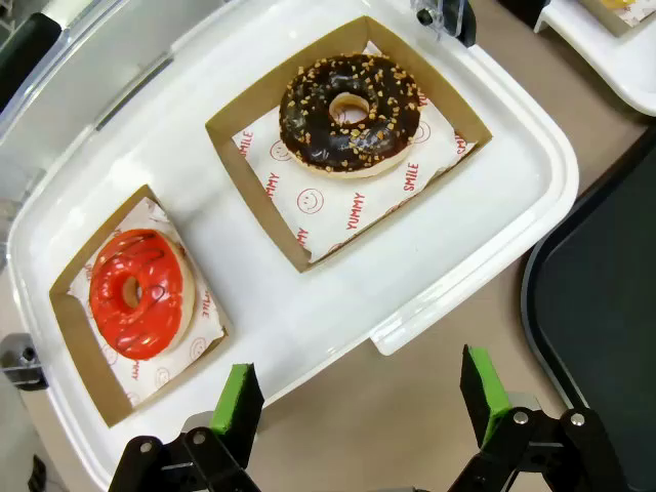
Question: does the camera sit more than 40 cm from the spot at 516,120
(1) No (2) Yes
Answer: (1)

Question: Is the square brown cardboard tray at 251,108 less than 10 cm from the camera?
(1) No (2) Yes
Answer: (1)

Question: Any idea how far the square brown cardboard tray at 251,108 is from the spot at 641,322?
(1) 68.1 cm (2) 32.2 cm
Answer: (2)

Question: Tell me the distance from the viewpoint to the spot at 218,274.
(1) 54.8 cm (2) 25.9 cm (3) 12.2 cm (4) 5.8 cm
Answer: (2)

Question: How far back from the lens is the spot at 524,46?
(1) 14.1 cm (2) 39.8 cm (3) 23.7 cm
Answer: (3)

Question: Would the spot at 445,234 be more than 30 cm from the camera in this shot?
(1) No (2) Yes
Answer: (1)

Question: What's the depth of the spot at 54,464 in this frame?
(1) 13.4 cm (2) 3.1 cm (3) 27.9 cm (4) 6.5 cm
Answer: (3)

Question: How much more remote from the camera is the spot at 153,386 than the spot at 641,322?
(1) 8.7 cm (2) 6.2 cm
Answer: (2)

